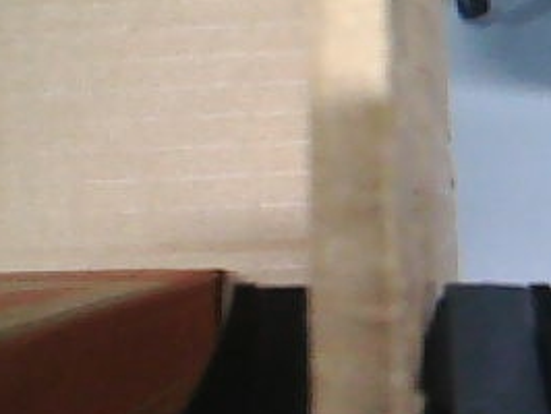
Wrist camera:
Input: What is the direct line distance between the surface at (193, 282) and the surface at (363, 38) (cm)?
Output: 19.0 cm
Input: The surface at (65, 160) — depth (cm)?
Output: 28.5 cm
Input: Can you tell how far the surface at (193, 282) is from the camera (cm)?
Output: 26.5 cm
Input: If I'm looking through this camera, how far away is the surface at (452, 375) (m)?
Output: 0.089 m
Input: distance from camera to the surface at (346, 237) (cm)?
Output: 8.0 cm
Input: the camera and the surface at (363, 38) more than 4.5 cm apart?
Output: yes
